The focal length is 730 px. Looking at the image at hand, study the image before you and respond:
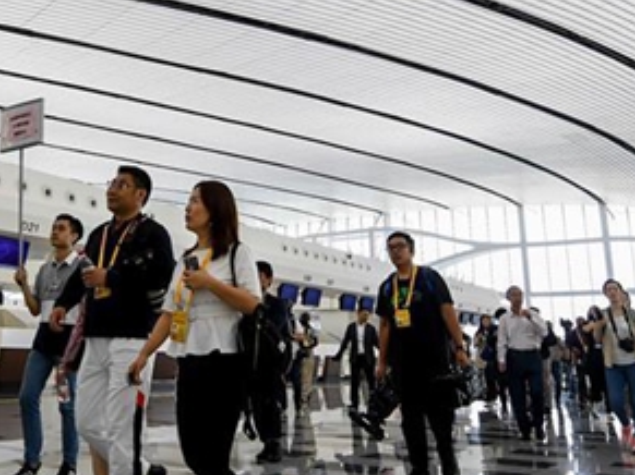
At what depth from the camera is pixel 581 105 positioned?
26191mm

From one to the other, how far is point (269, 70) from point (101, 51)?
17.9 ft

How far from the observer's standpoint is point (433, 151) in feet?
113

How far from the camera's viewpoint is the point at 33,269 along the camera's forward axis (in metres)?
18.7

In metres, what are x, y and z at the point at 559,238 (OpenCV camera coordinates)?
(14.78, 0.05, 45.80)

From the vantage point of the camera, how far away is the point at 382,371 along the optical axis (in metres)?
5.01

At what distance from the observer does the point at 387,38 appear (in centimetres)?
2155

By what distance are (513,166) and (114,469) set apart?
35135mm

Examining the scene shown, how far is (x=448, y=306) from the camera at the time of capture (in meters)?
4.83

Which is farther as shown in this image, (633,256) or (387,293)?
(633,256)

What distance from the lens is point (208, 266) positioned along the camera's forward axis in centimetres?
272

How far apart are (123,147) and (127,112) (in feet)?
16.2

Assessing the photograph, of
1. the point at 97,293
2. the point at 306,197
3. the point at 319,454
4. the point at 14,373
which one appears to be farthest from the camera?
the point at 306,197

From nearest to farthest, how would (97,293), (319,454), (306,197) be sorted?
(97,293) → (319,454) → (306,197)

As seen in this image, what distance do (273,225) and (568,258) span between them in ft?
69.0

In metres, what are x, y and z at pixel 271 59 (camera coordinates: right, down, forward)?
(-1.49, -5.67, 23.25)

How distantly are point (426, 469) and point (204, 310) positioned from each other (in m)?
2.53

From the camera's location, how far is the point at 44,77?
81.8ft

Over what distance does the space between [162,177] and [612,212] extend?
26809 mm

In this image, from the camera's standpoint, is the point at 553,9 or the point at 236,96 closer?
the point at 553,9

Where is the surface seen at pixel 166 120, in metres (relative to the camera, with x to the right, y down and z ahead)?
(-6.30, -4.87, 30.19)

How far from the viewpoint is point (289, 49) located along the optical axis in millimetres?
22369
